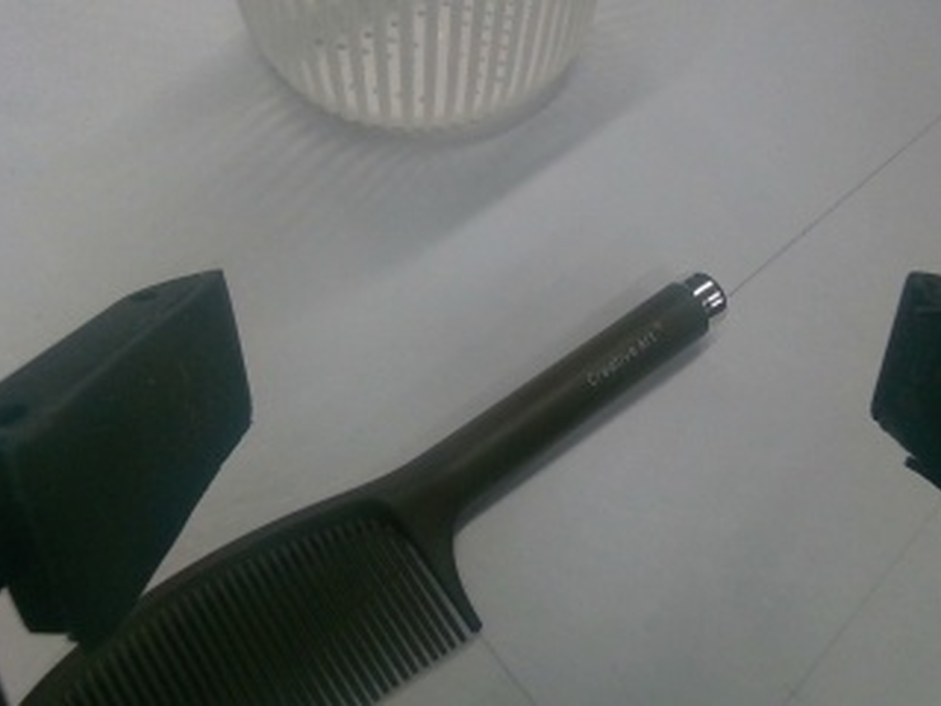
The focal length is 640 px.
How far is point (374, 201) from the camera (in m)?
0.209
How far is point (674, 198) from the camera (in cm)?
22.9
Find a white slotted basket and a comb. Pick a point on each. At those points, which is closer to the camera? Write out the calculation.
White slotted basket: pixel (413, 66), depth: about 18.6 cm
Comb: pixel (307, 619), depth: about 15.3 cm
Comparison: 15.3 < 18.6
Closer to the camera: comb
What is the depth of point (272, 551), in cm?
15.6
